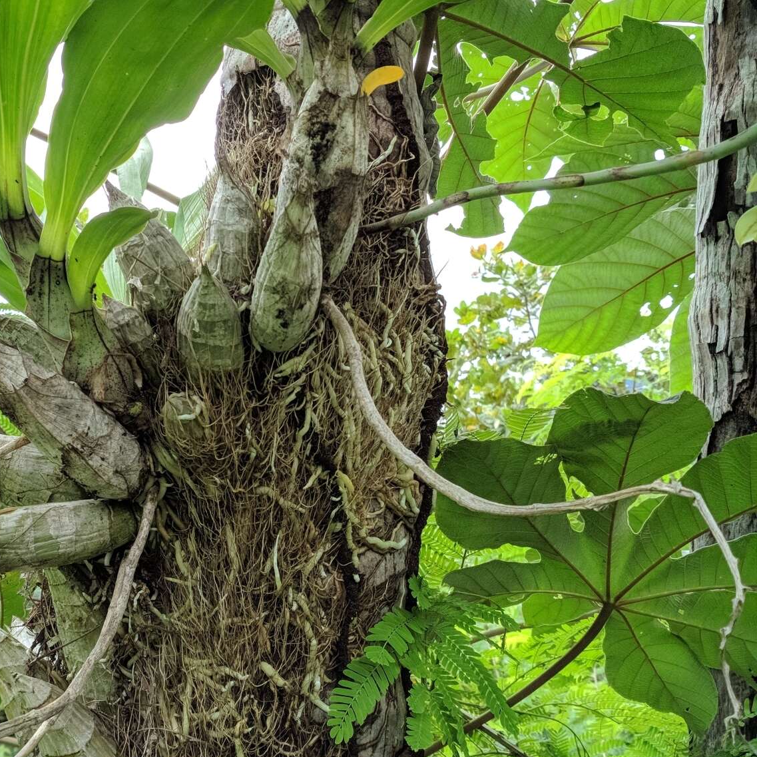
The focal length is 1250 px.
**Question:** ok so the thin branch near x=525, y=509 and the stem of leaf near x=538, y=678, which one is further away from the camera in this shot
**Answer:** stem of leaf

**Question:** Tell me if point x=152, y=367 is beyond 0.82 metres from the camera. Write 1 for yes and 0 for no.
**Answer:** 0

